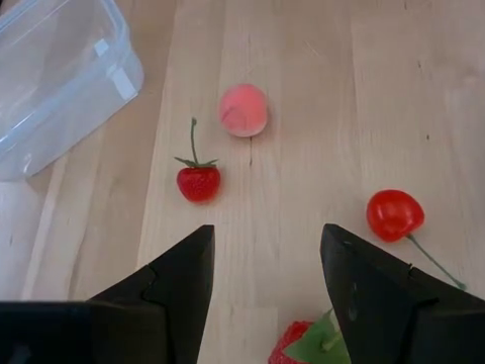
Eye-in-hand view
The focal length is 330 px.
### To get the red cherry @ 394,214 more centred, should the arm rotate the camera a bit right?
yes

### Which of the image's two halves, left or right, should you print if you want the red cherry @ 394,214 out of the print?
left

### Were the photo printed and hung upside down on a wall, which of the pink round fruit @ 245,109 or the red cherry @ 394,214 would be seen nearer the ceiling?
the red cherry

